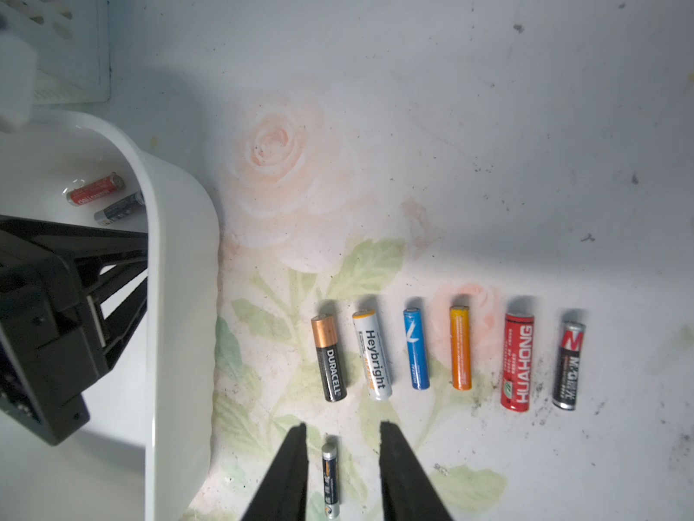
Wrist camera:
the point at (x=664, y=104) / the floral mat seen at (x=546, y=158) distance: 0.05 m
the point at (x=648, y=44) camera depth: 0.15 m
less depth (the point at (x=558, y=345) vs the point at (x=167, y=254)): The point at (x=167, y=254)
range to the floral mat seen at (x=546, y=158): 0.16 m
